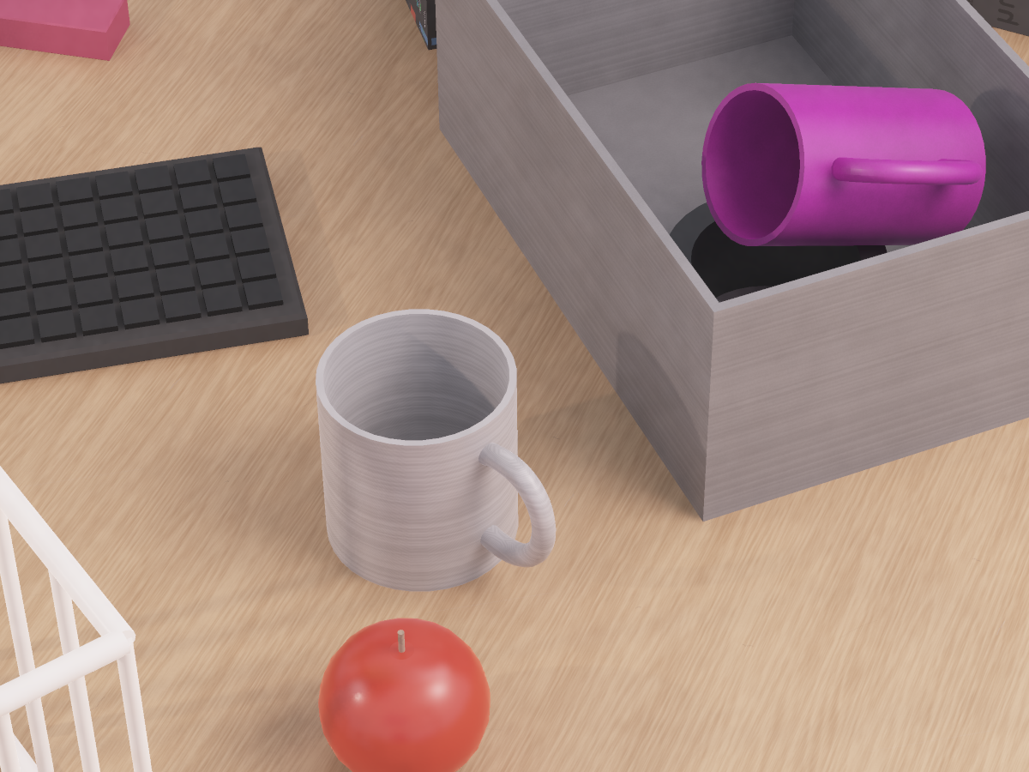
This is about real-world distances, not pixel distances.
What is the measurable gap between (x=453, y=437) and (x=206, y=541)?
140 millimetres

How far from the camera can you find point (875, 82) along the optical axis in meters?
1.402

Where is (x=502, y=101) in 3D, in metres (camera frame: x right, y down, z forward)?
(-0.006, -0.132, 1.323)

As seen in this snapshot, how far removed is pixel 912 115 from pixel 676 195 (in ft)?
0.583

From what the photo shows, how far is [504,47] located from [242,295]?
166 mm

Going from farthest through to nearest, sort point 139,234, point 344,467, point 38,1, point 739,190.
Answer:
point 38,1
point 139,234
point 739,190
point 344,467

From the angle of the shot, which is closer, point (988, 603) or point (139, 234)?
point (988, 603)

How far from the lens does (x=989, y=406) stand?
1255 millimetres

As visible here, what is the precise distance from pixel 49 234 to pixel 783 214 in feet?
1.141

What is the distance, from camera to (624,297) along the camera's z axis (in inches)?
48.81

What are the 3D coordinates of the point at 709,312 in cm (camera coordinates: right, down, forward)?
(7.9, -3.0, 114.9)

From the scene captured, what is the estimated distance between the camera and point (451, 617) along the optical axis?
1187mm

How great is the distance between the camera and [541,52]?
4.652ft

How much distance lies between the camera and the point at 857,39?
1.407 meters

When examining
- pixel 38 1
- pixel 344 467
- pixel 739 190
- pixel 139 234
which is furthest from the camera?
pixel 38 1

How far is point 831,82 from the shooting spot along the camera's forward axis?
1449mm

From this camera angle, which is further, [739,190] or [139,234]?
[139,234]

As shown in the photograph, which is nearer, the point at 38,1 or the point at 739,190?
the point at 739,190

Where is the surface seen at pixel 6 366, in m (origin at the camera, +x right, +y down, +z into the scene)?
(-0.229, -0.009, 1.285)

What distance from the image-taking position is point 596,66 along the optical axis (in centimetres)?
143.8

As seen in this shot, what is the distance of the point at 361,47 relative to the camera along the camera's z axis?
147.9 cm

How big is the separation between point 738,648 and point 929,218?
21.4cm

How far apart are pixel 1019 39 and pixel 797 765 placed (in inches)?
19.88
